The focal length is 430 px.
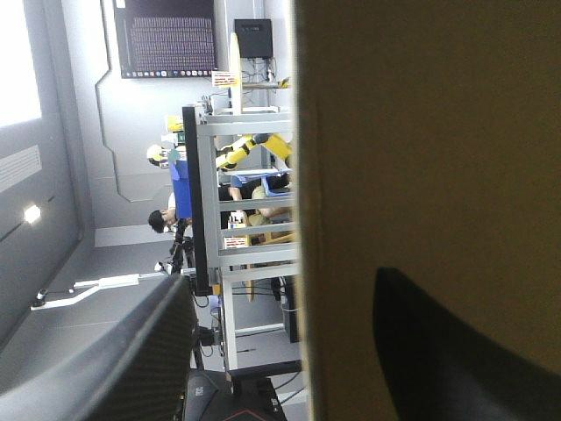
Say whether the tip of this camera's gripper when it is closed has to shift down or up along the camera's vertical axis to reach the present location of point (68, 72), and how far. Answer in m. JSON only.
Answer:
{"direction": "up", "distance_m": 1.345}

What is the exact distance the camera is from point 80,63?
492.6cm

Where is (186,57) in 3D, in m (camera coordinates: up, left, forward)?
(1.549, 1.067, 5.121)

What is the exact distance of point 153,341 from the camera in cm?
8.8

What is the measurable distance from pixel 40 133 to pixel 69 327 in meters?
2.023

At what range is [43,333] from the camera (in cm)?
400.6

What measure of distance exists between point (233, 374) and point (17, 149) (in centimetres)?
340.3

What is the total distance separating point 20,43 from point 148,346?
5033 millimetres

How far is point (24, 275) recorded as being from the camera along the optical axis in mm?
4205

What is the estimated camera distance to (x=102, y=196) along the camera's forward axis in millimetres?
5430

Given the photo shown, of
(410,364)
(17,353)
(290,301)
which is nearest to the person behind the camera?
(410,364)

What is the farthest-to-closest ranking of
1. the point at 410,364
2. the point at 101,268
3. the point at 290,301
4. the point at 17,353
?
the point at 101,268
the point at 17,353
the point at 290,301
the point at 410,364

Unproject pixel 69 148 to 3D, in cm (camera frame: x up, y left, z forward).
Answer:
(47.4, 243.6, 513.7)

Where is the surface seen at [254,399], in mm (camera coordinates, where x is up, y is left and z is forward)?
(-866, 92, 1795)

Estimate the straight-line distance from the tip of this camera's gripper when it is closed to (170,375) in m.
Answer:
0.035

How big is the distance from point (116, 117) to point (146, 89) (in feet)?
1.630

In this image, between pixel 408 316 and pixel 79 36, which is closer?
pixel 408 316

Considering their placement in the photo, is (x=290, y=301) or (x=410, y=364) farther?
(x=290, y=301)

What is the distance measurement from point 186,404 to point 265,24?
3.994 meters

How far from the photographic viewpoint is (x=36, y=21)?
4.537m

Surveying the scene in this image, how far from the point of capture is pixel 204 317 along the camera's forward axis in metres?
3.288

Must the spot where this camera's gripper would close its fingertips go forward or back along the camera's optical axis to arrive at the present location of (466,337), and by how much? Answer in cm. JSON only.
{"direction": "back", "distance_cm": 3.8}

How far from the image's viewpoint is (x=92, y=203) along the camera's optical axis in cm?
543.4

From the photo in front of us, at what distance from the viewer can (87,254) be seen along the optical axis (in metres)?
5.357

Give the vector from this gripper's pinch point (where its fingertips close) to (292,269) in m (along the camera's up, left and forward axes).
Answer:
(-0.462, -0.092, 2.520)

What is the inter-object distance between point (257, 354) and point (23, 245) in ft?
8.385

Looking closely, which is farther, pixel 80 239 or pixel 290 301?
pixel 80 239
